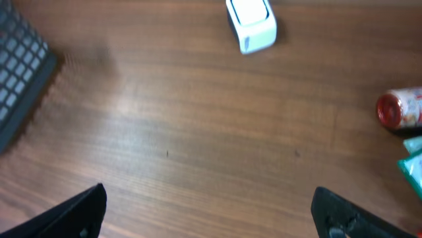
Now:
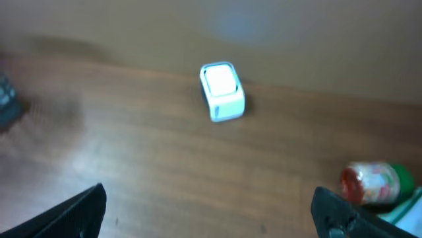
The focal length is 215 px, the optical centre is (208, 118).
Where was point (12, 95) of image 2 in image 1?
[46, 48]
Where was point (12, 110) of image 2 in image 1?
[50, 62]
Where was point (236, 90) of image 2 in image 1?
[267, 17]
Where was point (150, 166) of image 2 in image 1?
[186, 105]
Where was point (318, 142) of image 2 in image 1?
[357, 67]
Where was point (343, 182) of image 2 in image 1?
[380, 108]
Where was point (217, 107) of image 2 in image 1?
[247, 38]
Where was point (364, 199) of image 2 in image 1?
[400, 124]
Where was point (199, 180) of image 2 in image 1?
[234, 114]
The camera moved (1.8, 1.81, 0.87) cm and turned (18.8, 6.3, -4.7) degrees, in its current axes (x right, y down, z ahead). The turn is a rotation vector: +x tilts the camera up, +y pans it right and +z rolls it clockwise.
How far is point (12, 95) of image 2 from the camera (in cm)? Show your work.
In image 1: (46, 48)
Lens distortion: small
Corrected for the turn = (46, 48) rotated by (-18.8, -6.3, 4.7) degrees = (21, 104)
Parallax in x = 21 − 12 = 9 px, too small to triangulate
Estimated depth ≈ 54.3 cm
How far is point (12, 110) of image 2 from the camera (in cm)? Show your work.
In image 1: (50, 62)
Lens distortion: small
Corrected for the turn = (50, 62) rotated by (-18.8, -6.3, 4.7) degrees = (21, 118)
Parallax in x = 21 − 12 = 9 px, too small to triangulate
Estimated depth ≈ 55.1 cm
